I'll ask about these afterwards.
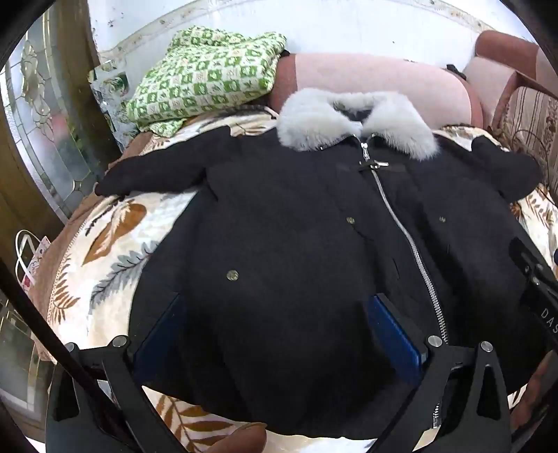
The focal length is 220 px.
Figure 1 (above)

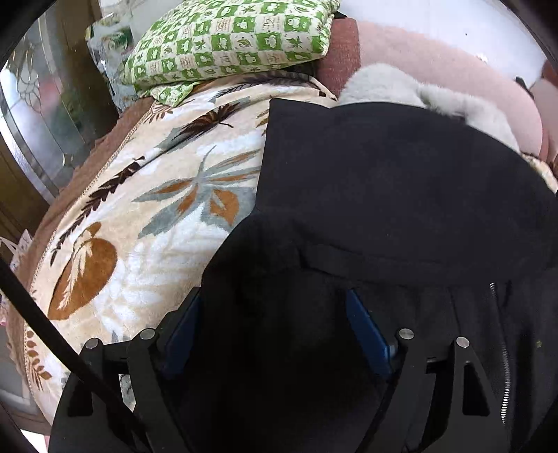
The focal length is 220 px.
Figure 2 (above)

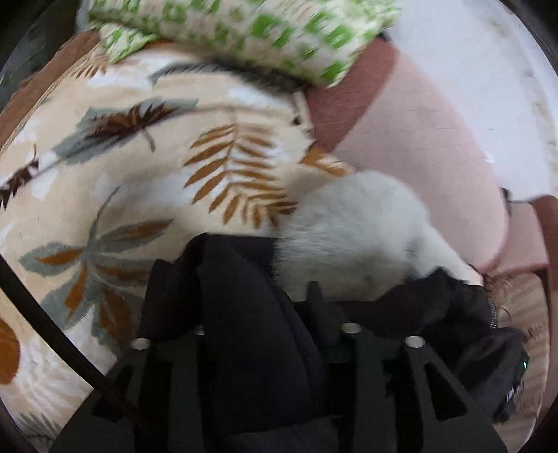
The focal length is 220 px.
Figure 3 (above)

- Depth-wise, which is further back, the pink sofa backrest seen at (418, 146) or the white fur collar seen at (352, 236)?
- The pink sofa backrest.
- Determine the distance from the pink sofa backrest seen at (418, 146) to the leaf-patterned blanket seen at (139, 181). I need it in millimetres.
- 402 mm.
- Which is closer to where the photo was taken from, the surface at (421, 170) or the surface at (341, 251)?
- The surface at (341, 251).
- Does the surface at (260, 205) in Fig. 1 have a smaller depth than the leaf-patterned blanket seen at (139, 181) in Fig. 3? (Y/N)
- N.
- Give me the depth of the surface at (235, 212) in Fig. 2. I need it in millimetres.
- 201 mm.
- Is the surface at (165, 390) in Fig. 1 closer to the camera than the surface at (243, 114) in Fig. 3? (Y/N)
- Y.
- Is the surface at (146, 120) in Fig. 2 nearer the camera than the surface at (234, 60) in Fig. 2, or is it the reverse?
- The surface at (234, 60) in Fig. 2.
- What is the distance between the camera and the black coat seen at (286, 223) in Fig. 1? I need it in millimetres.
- 223 mm.
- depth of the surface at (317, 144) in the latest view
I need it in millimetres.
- 321 mm.
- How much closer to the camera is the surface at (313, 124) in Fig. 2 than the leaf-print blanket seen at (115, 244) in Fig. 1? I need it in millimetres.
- 82 mm.
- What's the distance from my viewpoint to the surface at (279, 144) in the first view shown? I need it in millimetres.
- 391 mm.
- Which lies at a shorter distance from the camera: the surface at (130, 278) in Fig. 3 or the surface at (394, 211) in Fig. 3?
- The surface at (130, 278) in Fig. 3.
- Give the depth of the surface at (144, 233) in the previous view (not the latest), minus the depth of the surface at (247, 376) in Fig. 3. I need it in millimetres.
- 124 mm.
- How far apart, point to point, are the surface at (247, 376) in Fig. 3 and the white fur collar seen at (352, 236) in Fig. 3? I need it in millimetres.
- 146 mm.
